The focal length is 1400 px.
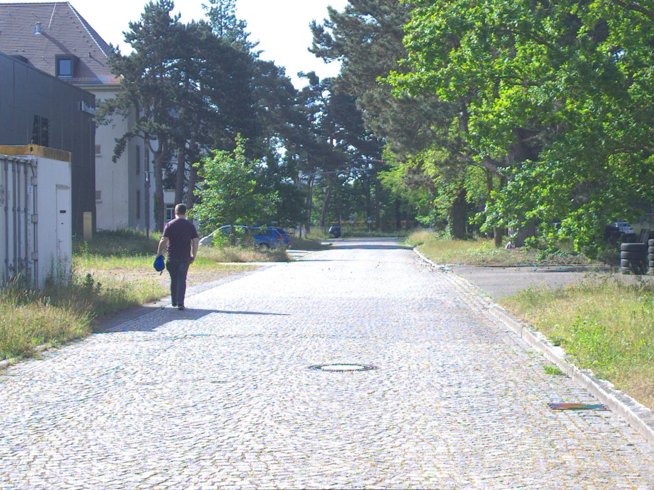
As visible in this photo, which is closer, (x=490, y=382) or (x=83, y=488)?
(x=83, y=488)

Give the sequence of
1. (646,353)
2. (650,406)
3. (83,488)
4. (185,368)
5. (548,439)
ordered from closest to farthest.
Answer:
(83,488) < (548,439) < (650,406) < (646,353) < (185,368)

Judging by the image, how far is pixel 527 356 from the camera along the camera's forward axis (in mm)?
16630

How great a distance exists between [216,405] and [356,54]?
40058 mm

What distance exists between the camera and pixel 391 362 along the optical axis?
15.6 meters

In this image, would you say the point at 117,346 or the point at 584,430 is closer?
the point at 584,430

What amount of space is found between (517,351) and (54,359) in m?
5.58

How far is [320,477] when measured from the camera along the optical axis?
8.53 metres

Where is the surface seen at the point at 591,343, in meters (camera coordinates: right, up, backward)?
(2.79, -1.03, -14.76)

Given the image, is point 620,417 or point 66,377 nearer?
point 620,417

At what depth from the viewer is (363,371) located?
47.7 ft

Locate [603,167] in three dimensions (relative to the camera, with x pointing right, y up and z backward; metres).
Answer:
(5.23, 1.45, -26.39)

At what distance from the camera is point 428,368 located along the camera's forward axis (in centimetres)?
1494

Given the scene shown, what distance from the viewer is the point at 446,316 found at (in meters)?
23.1

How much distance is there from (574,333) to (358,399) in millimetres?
5354

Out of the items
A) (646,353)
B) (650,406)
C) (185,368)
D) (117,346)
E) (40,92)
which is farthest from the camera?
(40,92)

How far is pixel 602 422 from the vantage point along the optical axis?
11034mm

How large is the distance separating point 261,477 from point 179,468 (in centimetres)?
66

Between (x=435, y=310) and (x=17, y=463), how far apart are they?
630 inches

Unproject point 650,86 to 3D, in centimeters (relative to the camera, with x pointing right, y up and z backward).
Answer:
(525, 255, -2268)

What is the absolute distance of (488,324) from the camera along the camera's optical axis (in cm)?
2171

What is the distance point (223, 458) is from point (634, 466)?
2.67 metres

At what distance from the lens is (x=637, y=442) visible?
10073mm
